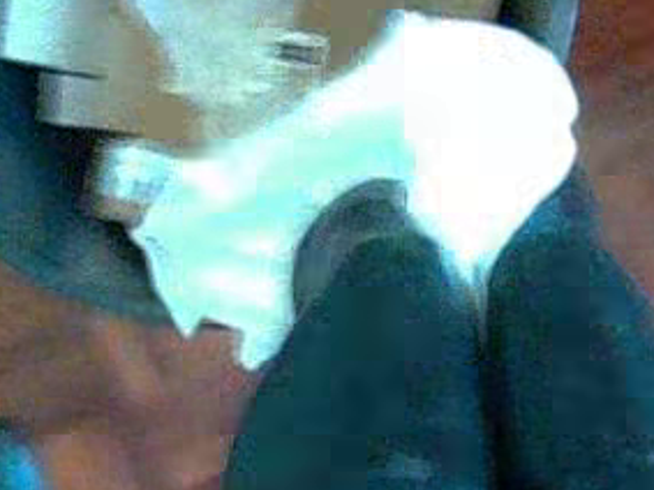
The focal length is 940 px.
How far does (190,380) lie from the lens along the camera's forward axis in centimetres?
64.0

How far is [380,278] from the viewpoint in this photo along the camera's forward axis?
0.065 meters

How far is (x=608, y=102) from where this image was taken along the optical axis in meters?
0.632

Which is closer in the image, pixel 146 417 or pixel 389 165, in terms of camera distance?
pixel 389 165

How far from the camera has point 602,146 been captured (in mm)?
630

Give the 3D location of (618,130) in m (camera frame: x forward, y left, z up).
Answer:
(0.630, -0.200, 0.079)

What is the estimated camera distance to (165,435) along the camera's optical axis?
634 mm

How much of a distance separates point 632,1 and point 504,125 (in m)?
0.603

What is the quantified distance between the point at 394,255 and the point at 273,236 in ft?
0.124

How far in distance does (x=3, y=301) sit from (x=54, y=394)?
0.072m

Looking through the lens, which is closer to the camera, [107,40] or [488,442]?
[488,442]

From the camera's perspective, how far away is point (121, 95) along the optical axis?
1.700 feet

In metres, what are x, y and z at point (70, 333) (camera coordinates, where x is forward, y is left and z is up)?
(0.644, 0.175, -0.062)

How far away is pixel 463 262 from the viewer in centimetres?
7.2

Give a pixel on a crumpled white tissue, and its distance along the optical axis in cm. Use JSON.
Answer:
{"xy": [359, 172], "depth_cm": 9.1}

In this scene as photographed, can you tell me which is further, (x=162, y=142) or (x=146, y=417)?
(x=146, y=417)

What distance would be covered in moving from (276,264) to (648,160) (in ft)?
1.880

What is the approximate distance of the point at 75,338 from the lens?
0.643 meters
